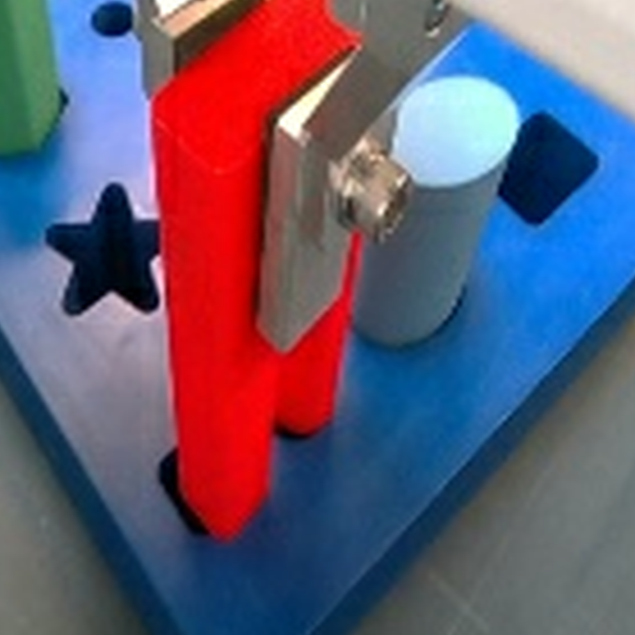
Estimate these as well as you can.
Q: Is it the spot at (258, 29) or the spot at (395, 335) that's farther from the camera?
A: spot at (395, 335)
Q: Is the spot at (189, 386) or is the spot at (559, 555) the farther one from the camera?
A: spot at (559, 555)
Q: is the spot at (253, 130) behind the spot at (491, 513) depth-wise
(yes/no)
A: No.
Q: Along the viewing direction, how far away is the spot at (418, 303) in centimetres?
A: 22.2
